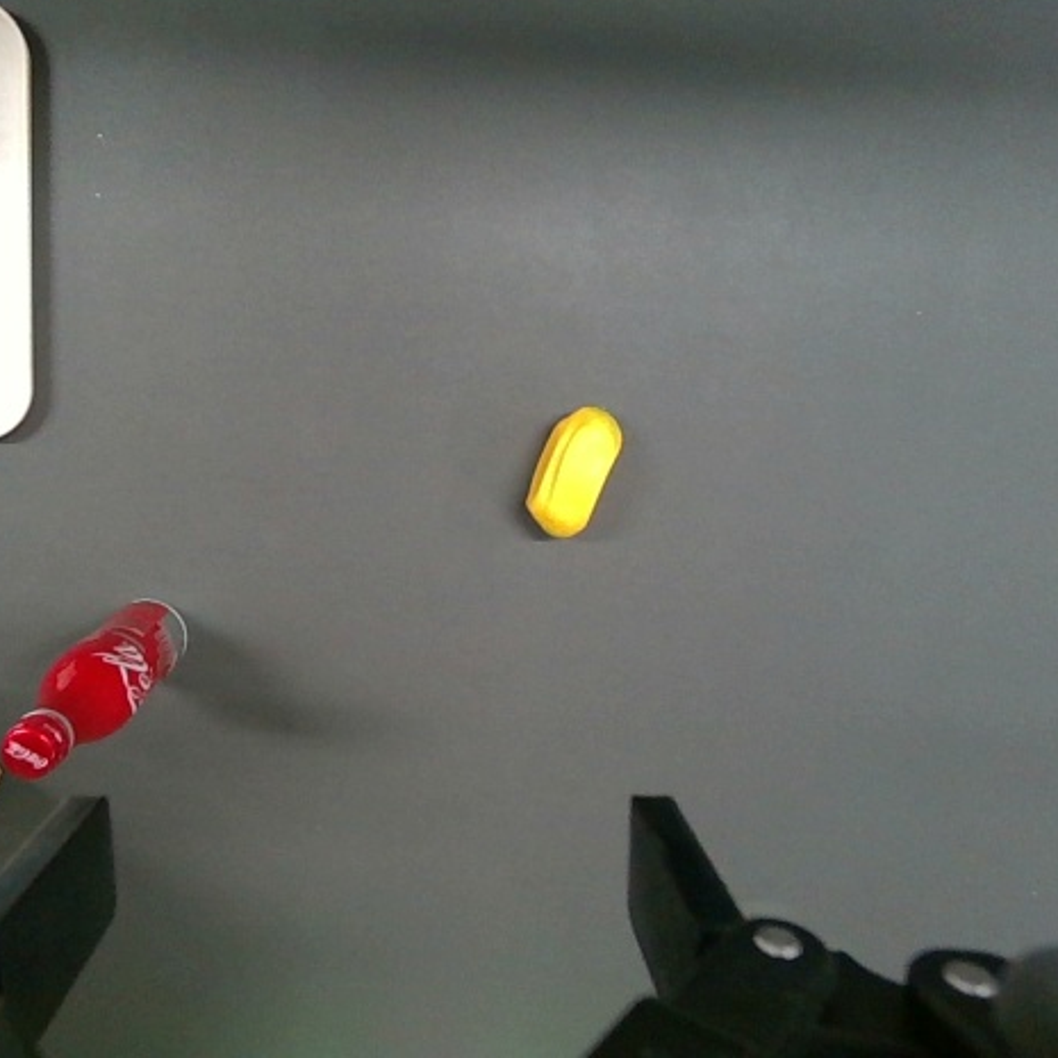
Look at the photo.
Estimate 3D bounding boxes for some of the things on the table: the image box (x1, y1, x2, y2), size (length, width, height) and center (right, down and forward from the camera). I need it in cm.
red plastic bottle: [2, 601, 187, 780], [5.5, 4.5, 17.4], [-24.0, 8.1, 48.3] cm
yellow toy: [526, 407, 623, 537], [8.1, 4.1, 4.6], [2.4, -3.9, 56.7] cm

